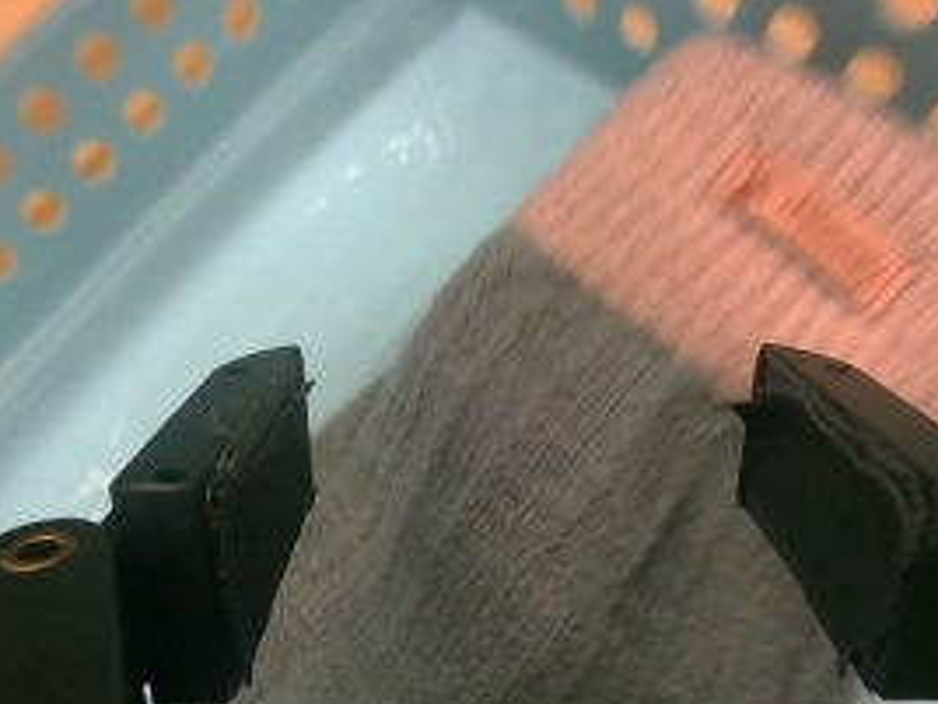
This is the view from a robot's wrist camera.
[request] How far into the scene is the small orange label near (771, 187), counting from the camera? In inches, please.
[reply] 4.5 in
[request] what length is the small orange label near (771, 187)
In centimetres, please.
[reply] 3.1 cm
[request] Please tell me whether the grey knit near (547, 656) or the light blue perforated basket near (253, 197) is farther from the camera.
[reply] the light blue perforated basket
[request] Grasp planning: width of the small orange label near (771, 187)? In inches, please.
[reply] 0.4 in
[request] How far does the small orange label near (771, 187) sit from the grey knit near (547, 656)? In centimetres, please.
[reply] 7.9 cm
